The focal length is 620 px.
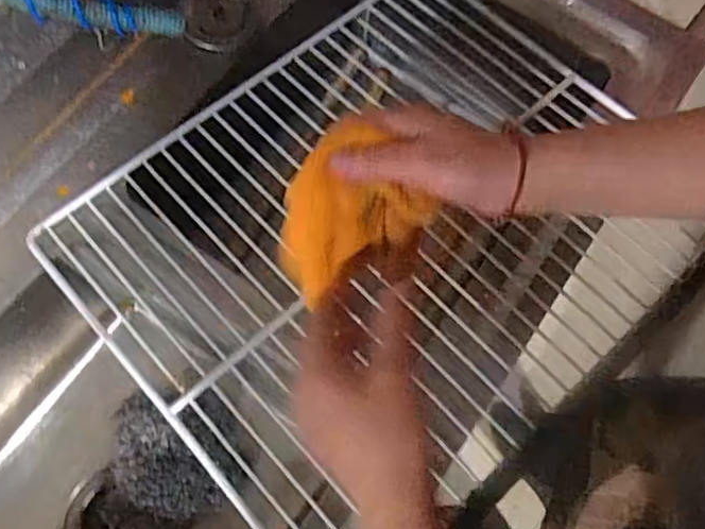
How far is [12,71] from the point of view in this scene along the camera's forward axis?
507 mm

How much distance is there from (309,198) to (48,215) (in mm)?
283

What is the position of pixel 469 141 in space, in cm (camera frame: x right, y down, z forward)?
(6.9, -7.2, 37.3)

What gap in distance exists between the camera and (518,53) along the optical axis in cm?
64.6

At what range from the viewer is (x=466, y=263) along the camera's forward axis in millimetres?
543

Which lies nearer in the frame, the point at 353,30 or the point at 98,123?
the point at 98,123

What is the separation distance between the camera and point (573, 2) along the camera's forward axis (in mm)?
671

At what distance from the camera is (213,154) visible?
581 mm

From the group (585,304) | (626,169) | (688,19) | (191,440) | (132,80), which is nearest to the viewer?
(626,169)

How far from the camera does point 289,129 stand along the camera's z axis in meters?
0.60

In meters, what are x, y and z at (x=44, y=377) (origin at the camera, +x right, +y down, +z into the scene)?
(-0.336, 0.123, 0.653)

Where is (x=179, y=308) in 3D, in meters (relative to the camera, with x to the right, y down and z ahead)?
(-0.147, 0.037, 0.517)

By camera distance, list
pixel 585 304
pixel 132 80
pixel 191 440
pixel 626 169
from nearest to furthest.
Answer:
1. pixel 626 169
2. pixel 191 440
3. pixel 585 304
4. pixel 132 80

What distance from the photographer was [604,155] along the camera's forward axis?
0.37 meters

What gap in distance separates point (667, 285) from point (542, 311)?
10.8cm

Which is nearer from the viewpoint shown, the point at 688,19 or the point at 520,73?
the point at 520,73

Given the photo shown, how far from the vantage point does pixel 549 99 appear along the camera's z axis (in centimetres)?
61.6

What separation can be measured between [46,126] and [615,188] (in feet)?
1.60

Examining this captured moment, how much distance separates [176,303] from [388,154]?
0.796 ft

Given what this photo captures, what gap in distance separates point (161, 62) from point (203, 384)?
12.56 inches

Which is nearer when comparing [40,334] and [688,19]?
[40,334]

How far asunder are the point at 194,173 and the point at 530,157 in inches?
12.64

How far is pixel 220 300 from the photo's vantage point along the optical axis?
0.52 m
